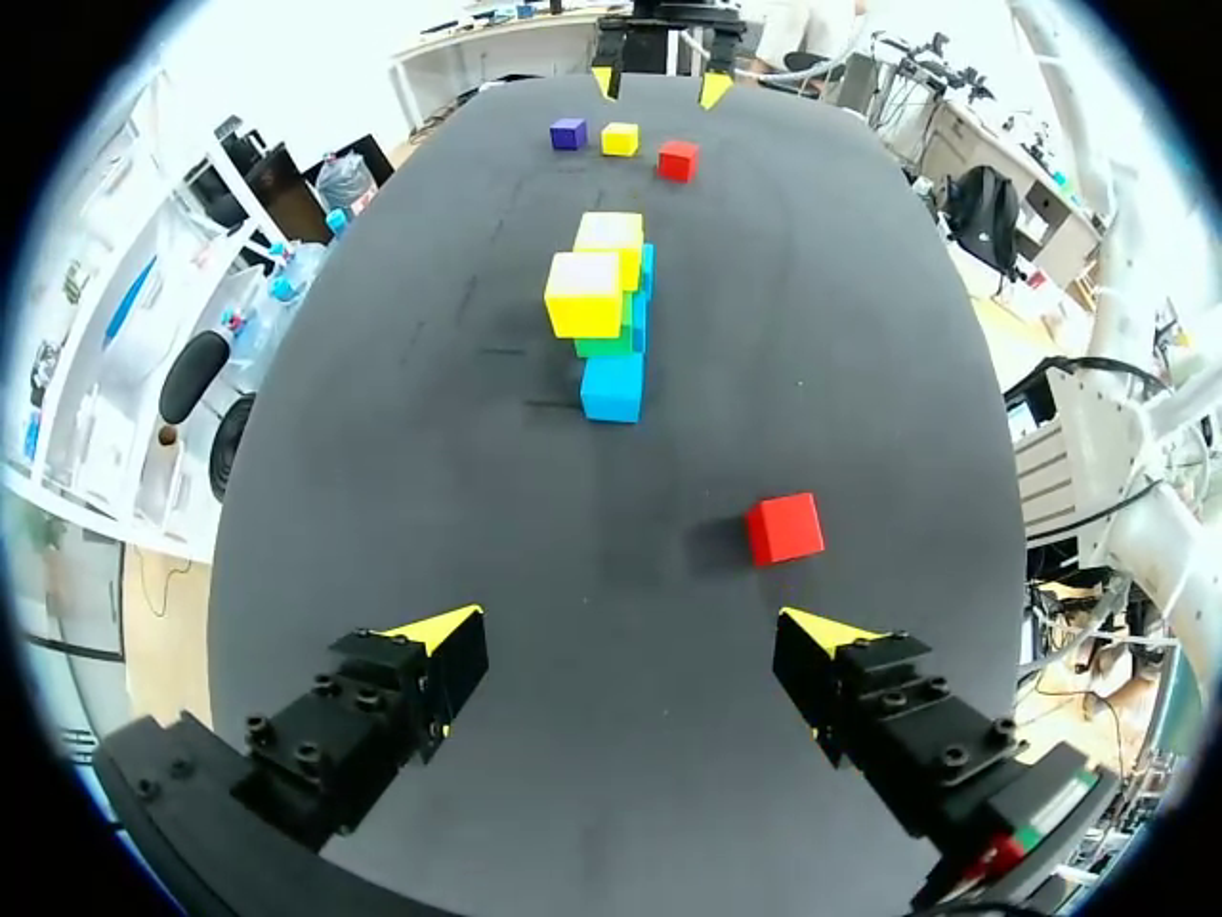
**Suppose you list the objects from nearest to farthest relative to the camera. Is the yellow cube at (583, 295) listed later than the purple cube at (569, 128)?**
no

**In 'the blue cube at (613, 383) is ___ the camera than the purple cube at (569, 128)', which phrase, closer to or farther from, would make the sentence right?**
closer to

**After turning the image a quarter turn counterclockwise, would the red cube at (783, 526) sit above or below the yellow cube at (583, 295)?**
above

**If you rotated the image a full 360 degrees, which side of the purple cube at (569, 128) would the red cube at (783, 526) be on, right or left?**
right

